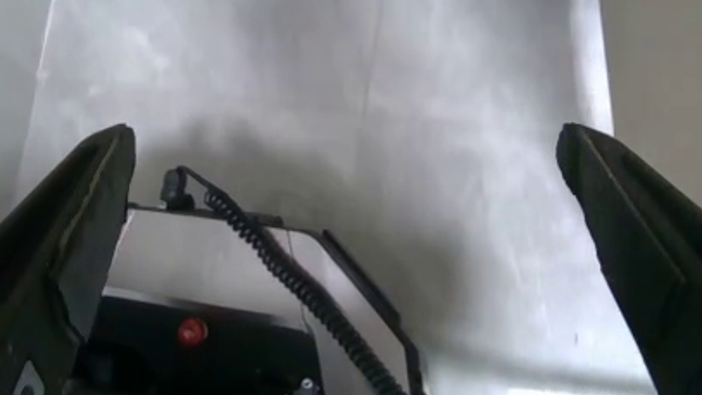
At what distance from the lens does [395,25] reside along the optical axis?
32.44 inches

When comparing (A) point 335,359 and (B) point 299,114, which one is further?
(B) point 299,114

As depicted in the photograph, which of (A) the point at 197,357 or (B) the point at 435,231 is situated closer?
(A) the point at 197,357

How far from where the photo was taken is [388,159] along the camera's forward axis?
82.3 cm

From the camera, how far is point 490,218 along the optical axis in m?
0.809

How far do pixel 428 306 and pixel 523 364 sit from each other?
0.475ft

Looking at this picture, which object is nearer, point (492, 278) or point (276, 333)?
point (276, 333)

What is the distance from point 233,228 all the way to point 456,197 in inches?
13.84

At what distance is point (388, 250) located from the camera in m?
0.828

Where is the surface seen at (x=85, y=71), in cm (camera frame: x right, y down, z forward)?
(-44.5, -21.1, 90.9)

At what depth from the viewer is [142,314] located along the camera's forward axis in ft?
1.956

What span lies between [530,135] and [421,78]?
0.169m

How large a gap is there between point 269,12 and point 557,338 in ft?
2.048

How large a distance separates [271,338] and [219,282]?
7.7 centimetres

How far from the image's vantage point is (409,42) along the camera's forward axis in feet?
2.688

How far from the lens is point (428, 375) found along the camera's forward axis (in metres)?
0.821

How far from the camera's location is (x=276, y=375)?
1.884 ft

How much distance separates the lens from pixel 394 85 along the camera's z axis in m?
0.824

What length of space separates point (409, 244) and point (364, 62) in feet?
0.892

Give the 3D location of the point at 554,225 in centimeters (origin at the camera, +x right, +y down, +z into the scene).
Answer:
(27.4, 3.6, 79.3)

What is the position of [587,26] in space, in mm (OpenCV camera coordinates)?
(319, -232, 774)
